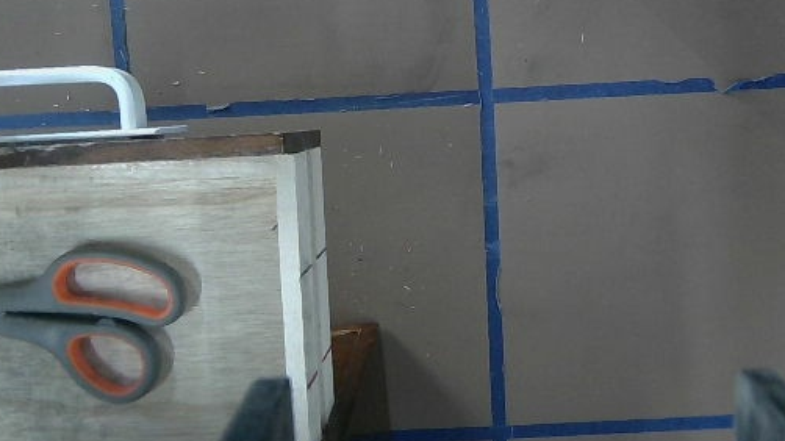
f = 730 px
How far should the end effector advance along its axis to be level with the scissors near (85, 326)? Reply in plain English.
Along the gripper's pointing direction, the scissors near (85, 326) lies ahead of the fingertips by 19.9cm.
gripper has to go right for the scissors near (85, 326)? Reply YES or NO.
NO.
